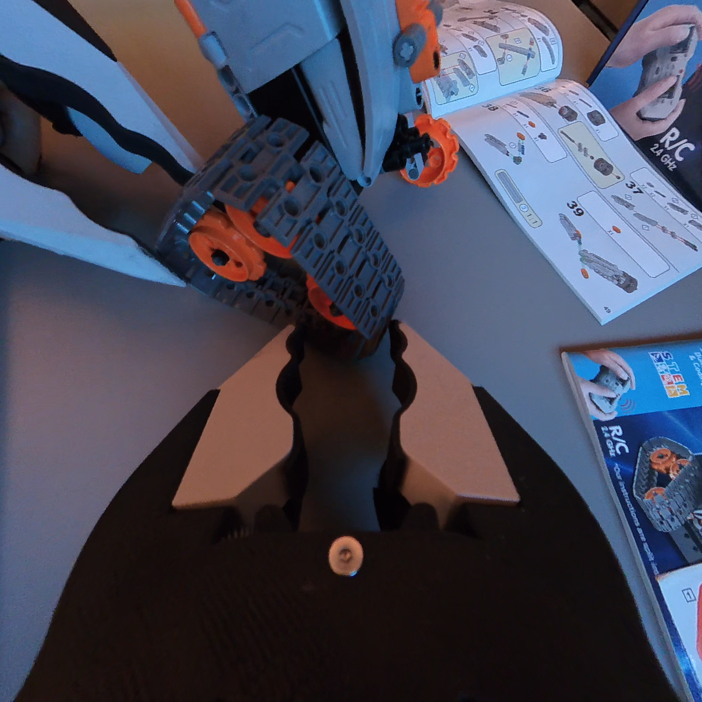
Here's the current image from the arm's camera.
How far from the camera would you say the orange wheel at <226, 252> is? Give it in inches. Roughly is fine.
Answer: 5 inches
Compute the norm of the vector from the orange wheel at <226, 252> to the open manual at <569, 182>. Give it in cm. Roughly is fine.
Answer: 23 centimetres
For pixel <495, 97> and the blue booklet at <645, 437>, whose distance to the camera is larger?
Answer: Pixel <495, 97>
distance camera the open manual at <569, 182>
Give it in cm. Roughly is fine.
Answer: 20 centimetres
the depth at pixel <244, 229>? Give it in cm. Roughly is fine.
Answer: 11 centimetres
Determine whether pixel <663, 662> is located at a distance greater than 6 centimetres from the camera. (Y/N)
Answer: Y
